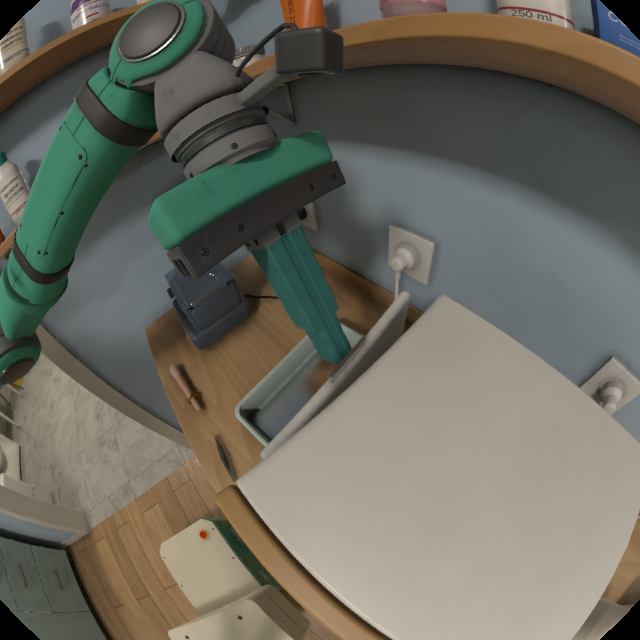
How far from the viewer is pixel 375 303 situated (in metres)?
0.534

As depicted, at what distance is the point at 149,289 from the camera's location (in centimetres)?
59.8

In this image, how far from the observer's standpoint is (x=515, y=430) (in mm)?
138

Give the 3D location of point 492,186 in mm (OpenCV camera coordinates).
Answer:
(198, -153, 219)

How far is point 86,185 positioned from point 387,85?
34.2cm

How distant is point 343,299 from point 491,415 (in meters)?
0.426

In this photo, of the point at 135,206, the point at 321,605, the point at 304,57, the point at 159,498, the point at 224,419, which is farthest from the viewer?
the point at 159,498

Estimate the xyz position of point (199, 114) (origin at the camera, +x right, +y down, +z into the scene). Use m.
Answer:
(-0.062, -0.106, 0.092)

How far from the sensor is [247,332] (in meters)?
0.531

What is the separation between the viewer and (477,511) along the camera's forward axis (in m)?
0.110

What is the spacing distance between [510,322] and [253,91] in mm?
396

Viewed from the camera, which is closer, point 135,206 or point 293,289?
point 293,289

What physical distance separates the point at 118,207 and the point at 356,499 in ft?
2.271

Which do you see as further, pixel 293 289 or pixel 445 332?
pixel 445 332

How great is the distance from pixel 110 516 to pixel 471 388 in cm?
190.7

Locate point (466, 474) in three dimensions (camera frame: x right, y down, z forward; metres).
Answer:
(0.097, 0.103, 0.129)

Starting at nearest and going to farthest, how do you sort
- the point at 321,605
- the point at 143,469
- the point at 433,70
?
the point at 321,605 < the point at 433,70 < the point at 143,469

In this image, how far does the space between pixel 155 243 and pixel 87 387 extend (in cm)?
50.9

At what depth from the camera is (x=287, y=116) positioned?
0.381 metres

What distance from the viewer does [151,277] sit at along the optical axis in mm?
587

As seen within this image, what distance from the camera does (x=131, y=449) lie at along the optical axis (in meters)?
1.142

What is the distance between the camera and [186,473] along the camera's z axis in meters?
1.053

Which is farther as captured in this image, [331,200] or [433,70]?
[331,200]
